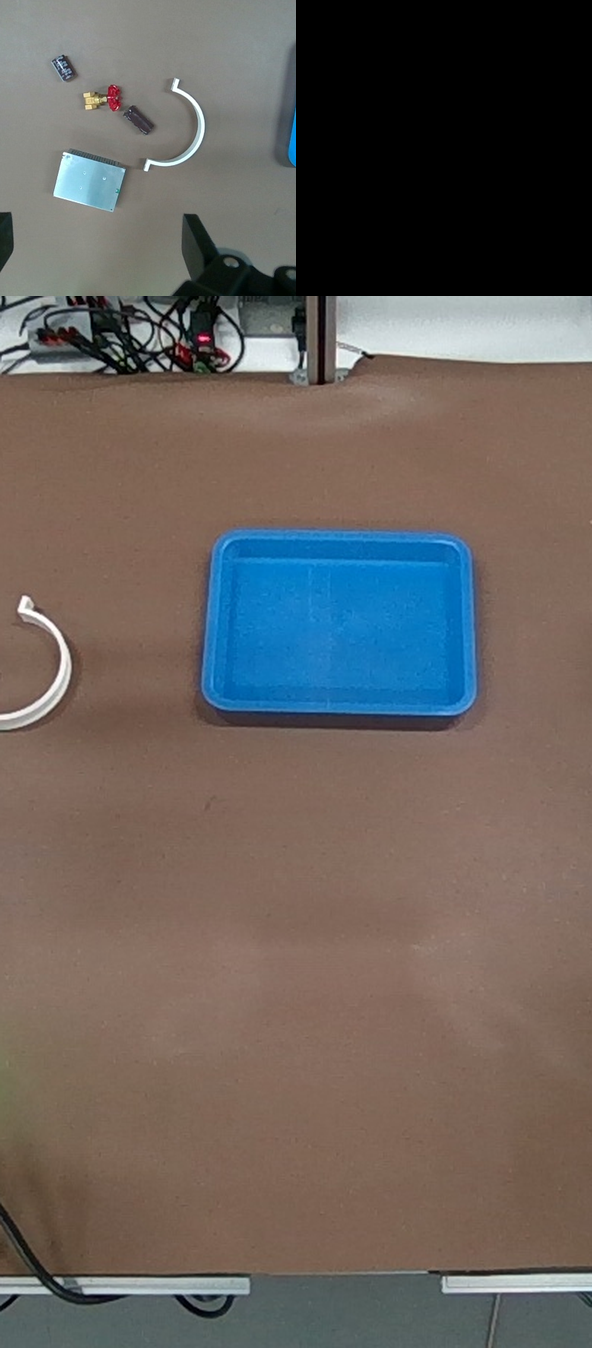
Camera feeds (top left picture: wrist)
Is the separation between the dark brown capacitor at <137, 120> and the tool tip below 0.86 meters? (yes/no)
yes
